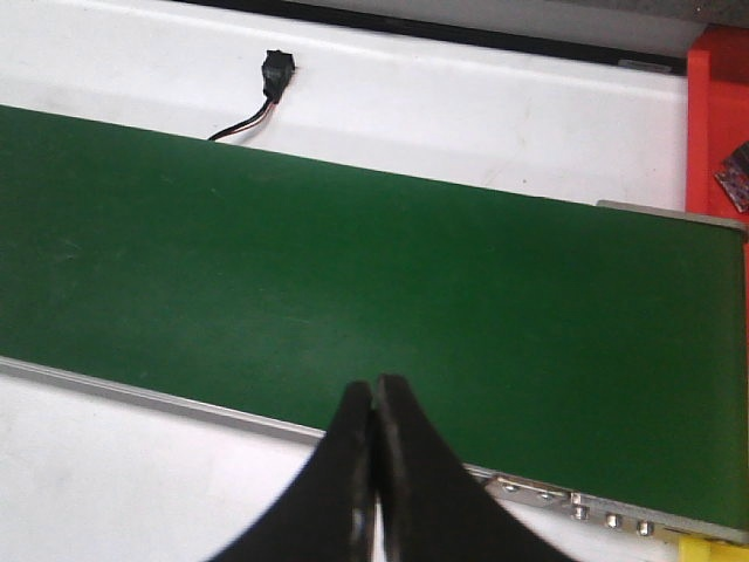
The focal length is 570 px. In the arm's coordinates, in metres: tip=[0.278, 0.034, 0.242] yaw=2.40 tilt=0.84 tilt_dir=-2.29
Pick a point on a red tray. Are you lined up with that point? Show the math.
Red tray: pixel (716, 117)
Where the gripper would land if it went straight down: (396, 507)
Gap right in the image ≈ 0.237 m
Gap up in the image ≈ 0.259 m
Image right, in the arm's axes = (cos(yaw), sin(yaw)) = (cos(2.40), sin(2.40)) = (-0.737, 0.675)
Image up, in the arm's axes = (-sin(yaw), cos(yaw)) = (-0.675, -0.737)
Move = gap right · image right + gap up · image up = 0.237 · (-0.737, 0.675) + 0.259 · (-0.675, -0.737) = (-0.349, -0.031) m
Target = tip + move = (0.278, 0.034) + (-0.349, -0.031) = (-0.071, 0.003) m
Length of the move = √((-0.349)² + (-0.031)²) = 0.350 m
Lined up (within 0.02 m)? 0.350 ≥ 0.02, so no
